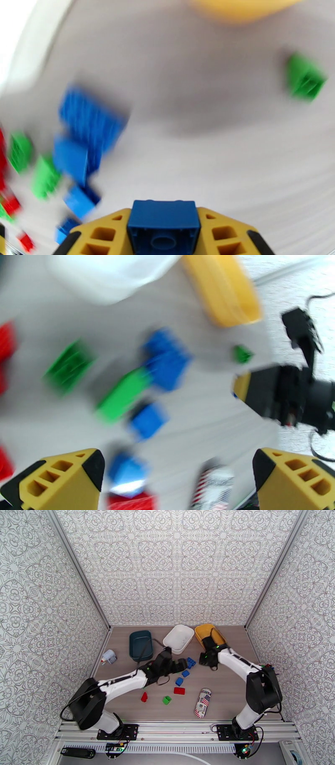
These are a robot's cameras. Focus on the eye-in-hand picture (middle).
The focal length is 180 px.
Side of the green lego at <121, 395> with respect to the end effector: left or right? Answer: Left
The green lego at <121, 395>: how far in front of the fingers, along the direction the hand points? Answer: 8.6 centimeters
